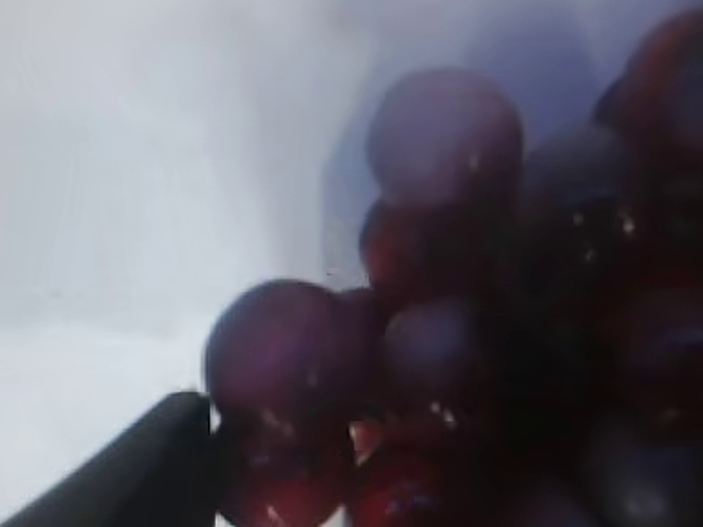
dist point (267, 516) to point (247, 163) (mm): 58
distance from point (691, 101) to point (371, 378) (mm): 51
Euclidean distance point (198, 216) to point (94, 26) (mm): 34
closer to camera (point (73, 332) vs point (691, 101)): point (691, 101)
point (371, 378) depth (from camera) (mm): 115
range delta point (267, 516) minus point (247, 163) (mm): -32
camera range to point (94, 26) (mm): 143
